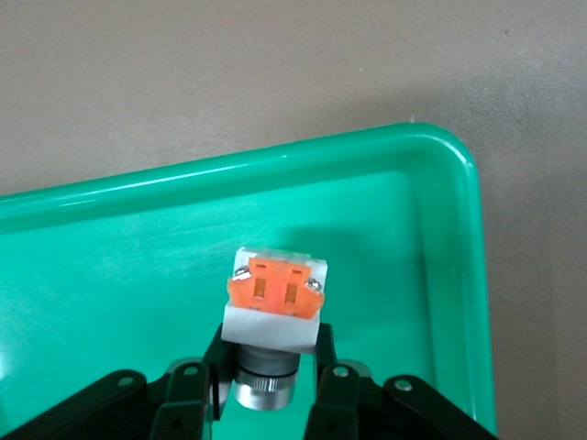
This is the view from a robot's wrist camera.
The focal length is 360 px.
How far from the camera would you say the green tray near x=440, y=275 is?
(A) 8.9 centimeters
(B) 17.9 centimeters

(B)

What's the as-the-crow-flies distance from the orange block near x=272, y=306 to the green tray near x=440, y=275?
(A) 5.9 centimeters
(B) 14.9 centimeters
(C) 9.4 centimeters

(C)

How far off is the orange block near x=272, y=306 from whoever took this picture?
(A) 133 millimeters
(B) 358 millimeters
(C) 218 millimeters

(A)

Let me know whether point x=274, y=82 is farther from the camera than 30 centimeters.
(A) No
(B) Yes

(A)

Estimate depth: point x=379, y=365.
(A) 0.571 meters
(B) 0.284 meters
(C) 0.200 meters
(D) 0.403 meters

(C)

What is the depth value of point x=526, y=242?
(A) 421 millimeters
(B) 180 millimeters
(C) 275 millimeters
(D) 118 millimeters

(B)

